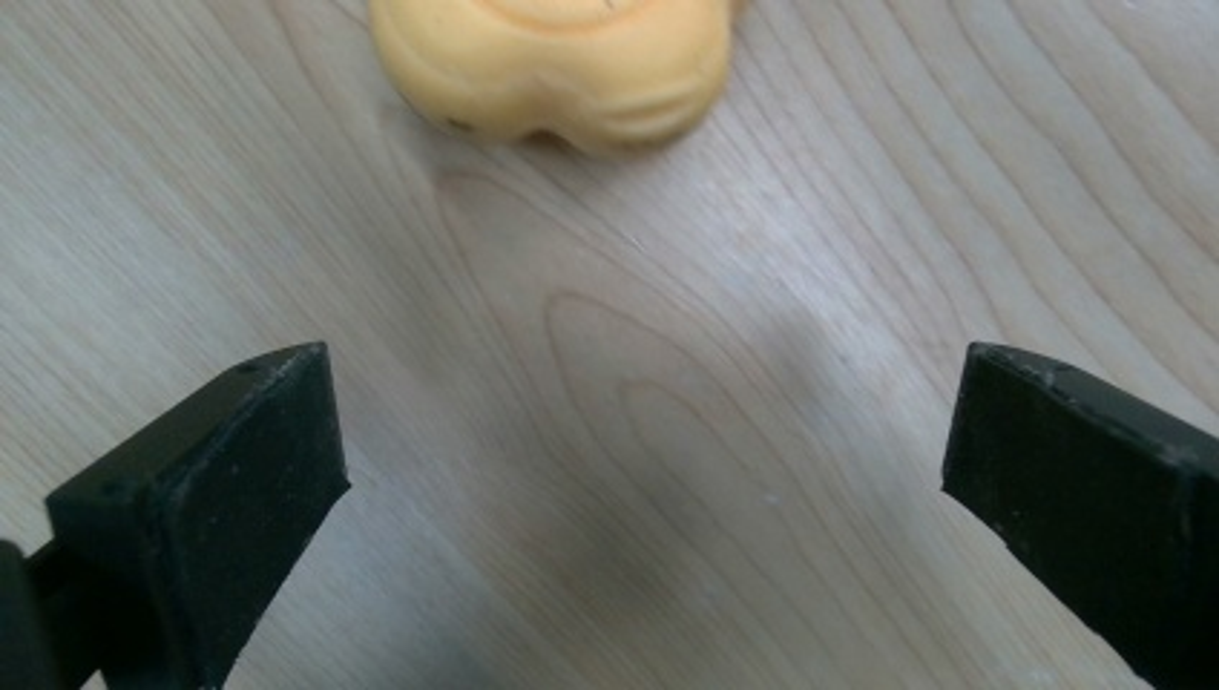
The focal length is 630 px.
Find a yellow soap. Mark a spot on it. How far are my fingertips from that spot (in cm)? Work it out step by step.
Where the fingertips would meet: at (657, 381), depth: about 11.2 cm
Yellow soap: at (599, 73), depth: about 8.5 cm
Ahead = object depth - fingertip depth = 8.5 - 11.2 = -2.7 cm
Right of the fingertips: about -1.0 cm
Down from the fingertips: about -4.4 cm
Distance = sqrt(ahead^2 + right^2 + down^2) = sqrt((-2.7)^2 + (-1.0)^2 + (-4.4)^2) = 5.3 cm
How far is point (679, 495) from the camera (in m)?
0.123
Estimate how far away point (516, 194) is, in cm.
11.4
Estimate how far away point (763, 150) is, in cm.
11.6
